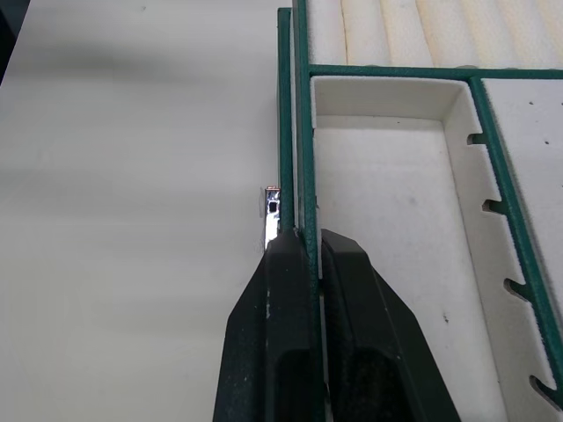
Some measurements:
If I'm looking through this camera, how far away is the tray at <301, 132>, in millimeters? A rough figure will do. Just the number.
105
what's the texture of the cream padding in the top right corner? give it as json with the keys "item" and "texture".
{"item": "cream padding", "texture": "ridged"}
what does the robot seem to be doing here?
gripping the edge of a case
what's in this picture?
a black gripper is closed around the green edge of a white-lined case or tray, with a small shiny latch-like piece on its side and a plain pale surface to the left.
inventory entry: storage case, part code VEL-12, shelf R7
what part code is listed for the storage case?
VEL-12
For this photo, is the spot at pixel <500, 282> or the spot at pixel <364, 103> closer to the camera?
spot at pixel <500, 282>
